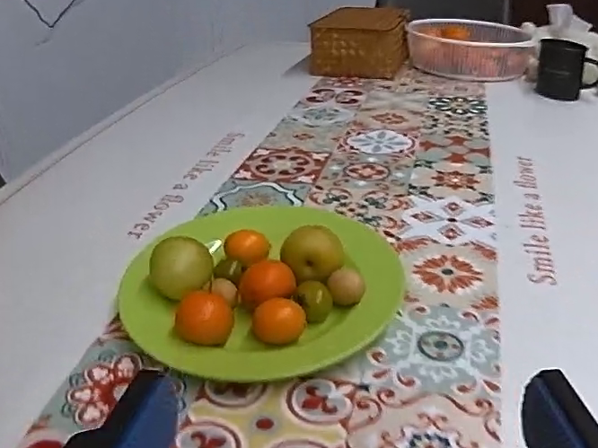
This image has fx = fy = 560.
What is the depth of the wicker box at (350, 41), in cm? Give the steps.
Physical size: about 17.3 cm
Edge pixels: (310, 41), (405, 43)
Apparent size = sqrt((405 - 310)^2 + (43 - 41)^2) = 95 px
Depth = focal length * physical size / apparent size = 560 * 17.3 / 95 = 102.0 cm
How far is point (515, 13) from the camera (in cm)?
226.5
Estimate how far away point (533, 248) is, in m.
0.489
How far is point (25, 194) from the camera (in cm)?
58.8
